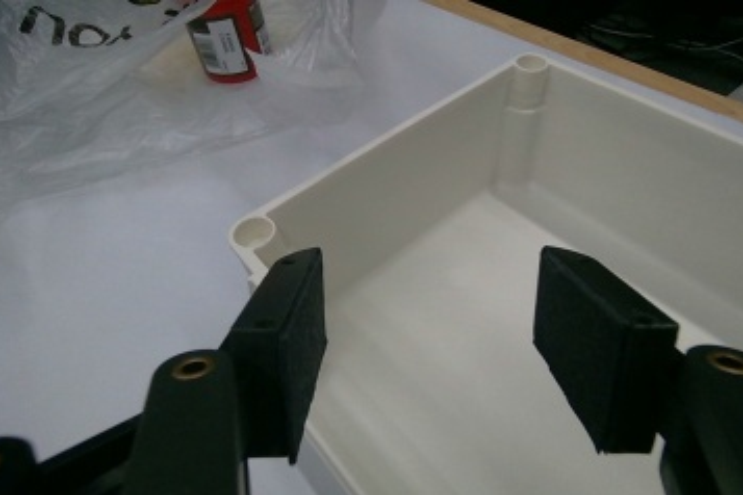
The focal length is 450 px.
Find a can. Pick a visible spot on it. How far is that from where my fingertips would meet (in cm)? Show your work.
Where the fingertips would meet: at (428, 275), depth ≈ 11.2 cm
Can: at (229, 32), depth ≈ 36.2 cm
Ahead = object depth - fingertip depth = 36.2 - 11.2 = 25.0 cm
Right of the fingertips ≈ -13.9 cm
Down from the fingertips ≈ -18.1 cm
Straight-line distance = sqrt(ahead^2 + right^2 + down^2) = sqrt(25.0^2 + (-13.9)^2 + (-18.1)^2) = 33.8 cm
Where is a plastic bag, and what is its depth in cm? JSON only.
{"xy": [88, 100], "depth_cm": 38.1}
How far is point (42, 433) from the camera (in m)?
0.214
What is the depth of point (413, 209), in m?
0.252
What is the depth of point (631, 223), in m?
0.252
